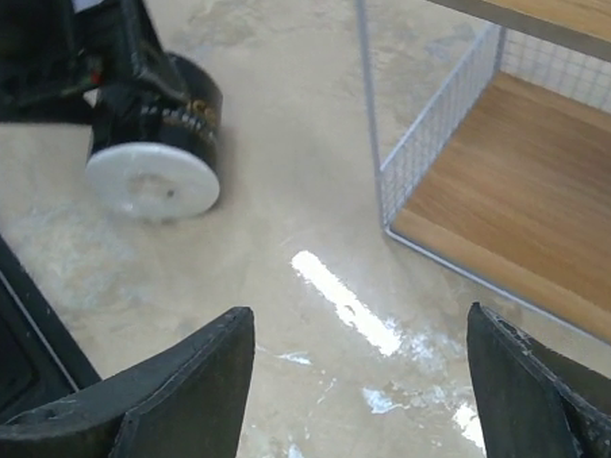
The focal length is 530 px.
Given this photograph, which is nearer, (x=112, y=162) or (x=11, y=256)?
(x=112, y=162)

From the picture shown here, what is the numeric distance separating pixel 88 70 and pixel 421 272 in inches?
10.57

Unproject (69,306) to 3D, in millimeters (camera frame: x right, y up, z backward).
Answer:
(-195, -65, -460)

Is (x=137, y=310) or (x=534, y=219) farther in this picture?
(x=137, y=310)

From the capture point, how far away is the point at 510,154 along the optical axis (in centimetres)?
43.2

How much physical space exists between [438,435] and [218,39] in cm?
45.1

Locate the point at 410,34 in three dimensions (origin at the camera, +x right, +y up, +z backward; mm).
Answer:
(106, 196, -535)

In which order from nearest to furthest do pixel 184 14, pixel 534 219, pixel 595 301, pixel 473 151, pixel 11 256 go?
1. pixel 595 301
2. pixel 534 219
3. pixel 473 151
4. pixel 11 256
5. pixel 184 14

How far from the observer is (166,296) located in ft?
1.462

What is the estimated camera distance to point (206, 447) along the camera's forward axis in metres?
0.106

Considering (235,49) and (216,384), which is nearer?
(216,384)

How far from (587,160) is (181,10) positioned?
45.7 centimetres

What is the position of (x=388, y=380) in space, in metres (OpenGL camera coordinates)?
(0.060, -0.110, -0.376)

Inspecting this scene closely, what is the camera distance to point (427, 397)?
0.365 meters

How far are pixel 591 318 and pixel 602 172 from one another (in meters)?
0.127

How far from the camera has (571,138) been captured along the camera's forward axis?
0.428 metres

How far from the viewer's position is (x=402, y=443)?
354 mm

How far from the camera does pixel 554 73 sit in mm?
464

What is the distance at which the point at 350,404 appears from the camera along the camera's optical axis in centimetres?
37.3

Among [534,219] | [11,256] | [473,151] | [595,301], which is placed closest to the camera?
[595,301]

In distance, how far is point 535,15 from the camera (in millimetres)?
186

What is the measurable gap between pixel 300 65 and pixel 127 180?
21.6cm

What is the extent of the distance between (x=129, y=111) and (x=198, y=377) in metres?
0.347
